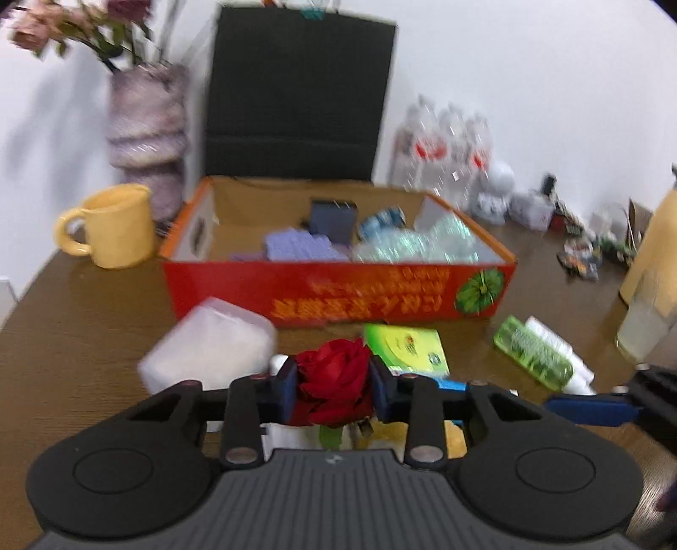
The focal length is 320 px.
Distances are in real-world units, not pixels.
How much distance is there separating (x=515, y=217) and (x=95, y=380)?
84.9 centimetres

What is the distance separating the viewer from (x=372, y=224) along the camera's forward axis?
43.4 centimetres

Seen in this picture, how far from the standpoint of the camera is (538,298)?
38.1cm

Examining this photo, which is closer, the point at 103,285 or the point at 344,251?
the point at 103,285

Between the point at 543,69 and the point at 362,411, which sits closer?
the point at 362,411

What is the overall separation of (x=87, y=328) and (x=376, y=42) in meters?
0.49

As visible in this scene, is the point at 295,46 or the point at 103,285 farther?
the point at 295,46

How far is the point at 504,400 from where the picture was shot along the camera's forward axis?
3.23 inches

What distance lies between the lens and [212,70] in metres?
0.32

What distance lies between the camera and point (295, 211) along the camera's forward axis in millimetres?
437

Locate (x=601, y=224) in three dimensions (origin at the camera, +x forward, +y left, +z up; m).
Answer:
(0.652, -0.759, 0.177)

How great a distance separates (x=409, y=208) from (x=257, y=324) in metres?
0.34

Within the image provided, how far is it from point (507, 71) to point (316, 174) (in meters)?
0.50

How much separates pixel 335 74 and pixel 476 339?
0.37 meters

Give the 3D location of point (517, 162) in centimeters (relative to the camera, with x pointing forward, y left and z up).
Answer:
(63.1, -43.8, 30.0)

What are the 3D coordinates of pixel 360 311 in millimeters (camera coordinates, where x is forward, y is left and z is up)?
(275, -22, -21)

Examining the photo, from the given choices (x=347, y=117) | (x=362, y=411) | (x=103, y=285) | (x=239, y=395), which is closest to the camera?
(x=239, y=395)

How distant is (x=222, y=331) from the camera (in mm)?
203

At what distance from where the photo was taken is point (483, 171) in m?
0.58

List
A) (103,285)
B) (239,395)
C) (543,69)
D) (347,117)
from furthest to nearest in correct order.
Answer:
1. (543,69)
2. (347,117)
3. (103,285)
4. (239,395)

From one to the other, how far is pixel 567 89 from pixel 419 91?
45.5cm

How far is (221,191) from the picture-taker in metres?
0.40

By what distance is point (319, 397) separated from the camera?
123 millimetres
